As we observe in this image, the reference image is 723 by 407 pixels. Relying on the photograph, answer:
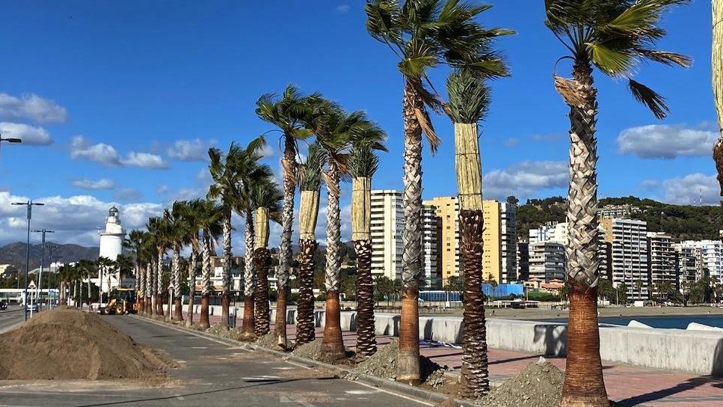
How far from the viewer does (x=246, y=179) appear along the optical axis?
131ft

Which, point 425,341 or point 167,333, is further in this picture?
point 167,333

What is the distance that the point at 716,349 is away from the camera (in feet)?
62.5

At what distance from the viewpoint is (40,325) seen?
26.2 metres

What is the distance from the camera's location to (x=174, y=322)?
6433 cm

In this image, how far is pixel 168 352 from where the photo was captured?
32.1 meters

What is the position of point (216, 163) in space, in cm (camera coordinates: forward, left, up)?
(4712, 856, 236)

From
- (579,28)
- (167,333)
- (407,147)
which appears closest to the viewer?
(579,28)

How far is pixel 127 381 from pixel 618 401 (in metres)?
12.4

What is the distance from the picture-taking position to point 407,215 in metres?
19.3

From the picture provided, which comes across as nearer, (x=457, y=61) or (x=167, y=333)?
(x=457, y=61)

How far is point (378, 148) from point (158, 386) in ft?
33.9

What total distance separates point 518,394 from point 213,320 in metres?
55.6

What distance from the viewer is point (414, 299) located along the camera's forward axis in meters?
18.9

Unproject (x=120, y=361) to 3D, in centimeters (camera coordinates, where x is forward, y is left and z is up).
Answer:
(2254, 676, -444)

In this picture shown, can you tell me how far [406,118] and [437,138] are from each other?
3.49 ft

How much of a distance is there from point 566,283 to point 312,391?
7516 millimetres

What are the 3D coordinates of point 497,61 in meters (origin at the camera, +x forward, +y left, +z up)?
(17.50, -3.00, 3.13)

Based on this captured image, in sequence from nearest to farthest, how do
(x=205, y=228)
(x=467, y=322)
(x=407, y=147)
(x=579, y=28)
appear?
(x=579, y=28), (x=467, y=322), (x=407, y=147), (x=205, y=228)

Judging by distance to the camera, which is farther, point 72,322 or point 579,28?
point 72,322

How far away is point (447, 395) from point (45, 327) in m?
15.1

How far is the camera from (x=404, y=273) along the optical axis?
19.3m

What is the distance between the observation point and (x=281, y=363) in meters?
26.6
